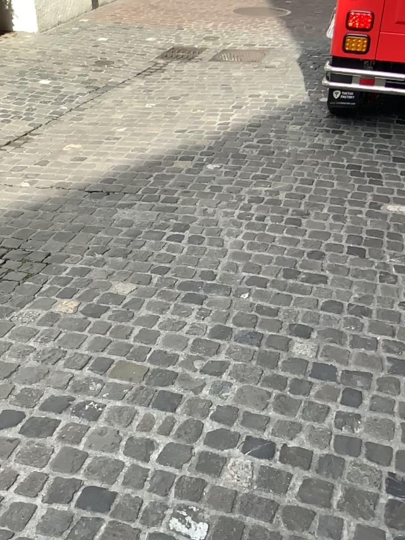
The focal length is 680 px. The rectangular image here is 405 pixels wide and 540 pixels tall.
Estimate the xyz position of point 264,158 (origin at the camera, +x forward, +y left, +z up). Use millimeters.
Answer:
(4288, -387, 700)

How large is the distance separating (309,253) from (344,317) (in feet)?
1.80

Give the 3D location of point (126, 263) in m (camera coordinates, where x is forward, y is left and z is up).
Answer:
(3.08, 0.34, 0.03)

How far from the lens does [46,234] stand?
11.1 ft

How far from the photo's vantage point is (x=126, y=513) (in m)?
1.81

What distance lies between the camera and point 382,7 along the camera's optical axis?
13.5 ft

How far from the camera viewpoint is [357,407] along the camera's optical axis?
2208mm

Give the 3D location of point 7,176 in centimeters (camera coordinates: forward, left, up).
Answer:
(415, 117, 56)

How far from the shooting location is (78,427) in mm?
2117

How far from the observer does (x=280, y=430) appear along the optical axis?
2.11 metres

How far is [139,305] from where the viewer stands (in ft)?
9.05

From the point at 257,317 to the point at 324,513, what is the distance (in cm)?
97

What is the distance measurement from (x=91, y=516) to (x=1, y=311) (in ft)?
3.87

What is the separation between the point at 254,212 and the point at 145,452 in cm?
181

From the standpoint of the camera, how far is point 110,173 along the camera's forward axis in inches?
162

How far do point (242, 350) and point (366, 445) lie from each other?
23.8 inches

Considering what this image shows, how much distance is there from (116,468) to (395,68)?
323 cm

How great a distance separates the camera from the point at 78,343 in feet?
8.27
